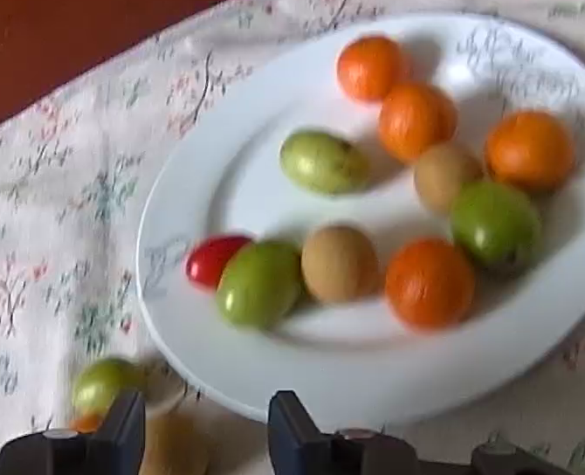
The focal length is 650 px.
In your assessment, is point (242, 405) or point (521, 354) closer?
point (521, 354)

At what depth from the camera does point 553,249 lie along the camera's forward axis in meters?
0.210

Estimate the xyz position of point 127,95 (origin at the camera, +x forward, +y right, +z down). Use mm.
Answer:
(378, -98, -86)

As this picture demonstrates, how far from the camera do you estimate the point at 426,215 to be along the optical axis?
247 millimetres

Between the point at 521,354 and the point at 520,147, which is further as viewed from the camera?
the point at 520,147

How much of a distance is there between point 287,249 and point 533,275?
0.287ft

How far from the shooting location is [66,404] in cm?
26.0

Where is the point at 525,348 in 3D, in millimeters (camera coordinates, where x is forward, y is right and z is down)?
(191, 73, 34)

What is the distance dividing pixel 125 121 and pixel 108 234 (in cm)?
8.2

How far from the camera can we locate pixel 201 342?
23.8cm

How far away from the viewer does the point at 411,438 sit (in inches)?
7.74

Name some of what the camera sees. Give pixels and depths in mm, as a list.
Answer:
- white plate [584,208]: 212 mm
- tan fruit [170,456]: 208 mm

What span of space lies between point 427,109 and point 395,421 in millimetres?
117

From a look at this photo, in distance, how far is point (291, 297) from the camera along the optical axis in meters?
0.231

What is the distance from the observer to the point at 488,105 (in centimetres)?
26.8

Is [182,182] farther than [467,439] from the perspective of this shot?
Yes

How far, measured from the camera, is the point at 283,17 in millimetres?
377

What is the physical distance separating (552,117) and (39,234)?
26.8 centimetres
